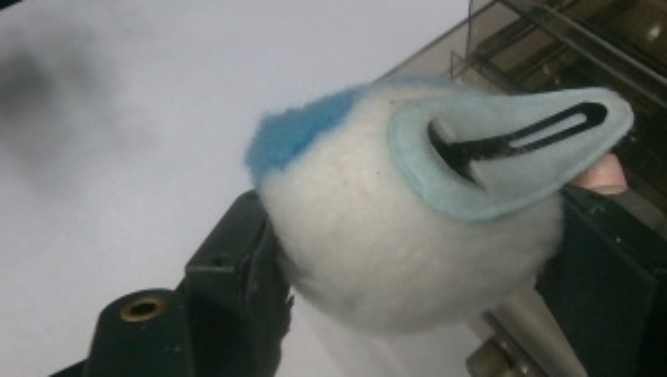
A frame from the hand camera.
| distance from camera to pixel x=56, y=255 | 0.275 meters |
| pixel x=271, y=271 distance to camera | 0.083 meters |
| depth separation pixel x=126, y=284 to pixel x=1, y=121 | 0.084 meters |
| Distance (pixel x=126, y=284, pixel x=275, y=300) | 0.199 meters |
